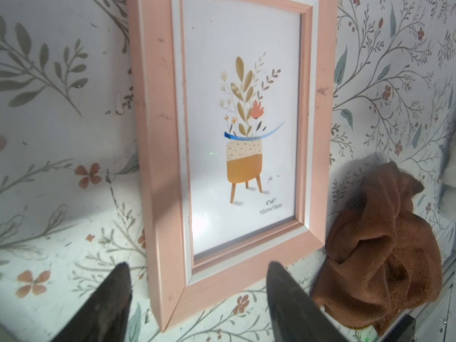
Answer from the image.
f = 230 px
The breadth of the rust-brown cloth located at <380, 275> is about 11.8cm.
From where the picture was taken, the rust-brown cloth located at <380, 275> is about 19.6cm away.
